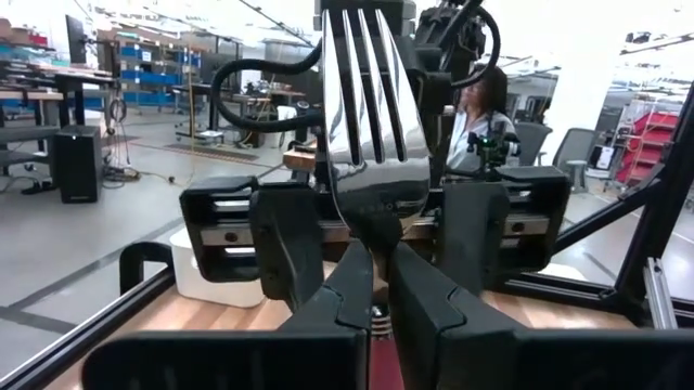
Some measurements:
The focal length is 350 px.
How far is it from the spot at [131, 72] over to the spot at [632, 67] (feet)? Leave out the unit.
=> 22.9
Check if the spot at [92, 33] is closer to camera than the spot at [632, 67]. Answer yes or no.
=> Yes.
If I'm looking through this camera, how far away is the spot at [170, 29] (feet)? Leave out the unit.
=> 15.5
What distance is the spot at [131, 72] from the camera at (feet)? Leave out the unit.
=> 16.0
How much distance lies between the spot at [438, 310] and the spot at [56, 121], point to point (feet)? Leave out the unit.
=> 14.9
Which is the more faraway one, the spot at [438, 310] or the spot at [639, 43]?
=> spot at [639, 43]
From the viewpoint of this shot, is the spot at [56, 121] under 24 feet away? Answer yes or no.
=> Yes.
